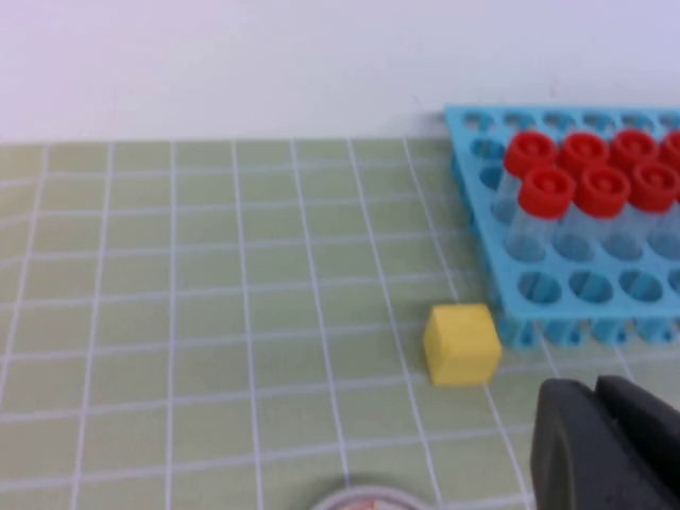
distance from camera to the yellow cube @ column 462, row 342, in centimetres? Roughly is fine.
Around 40 centimetres
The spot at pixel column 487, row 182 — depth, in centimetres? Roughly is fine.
Around 50 centimetres
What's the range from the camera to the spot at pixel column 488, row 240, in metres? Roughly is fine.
Around 0.45 metres
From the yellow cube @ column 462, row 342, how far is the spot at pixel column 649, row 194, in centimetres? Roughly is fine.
Around 14 centimetres
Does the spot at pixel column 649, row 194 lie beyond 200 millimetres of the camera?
Yes
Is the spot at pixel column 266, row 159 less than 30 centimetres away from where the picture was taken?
No
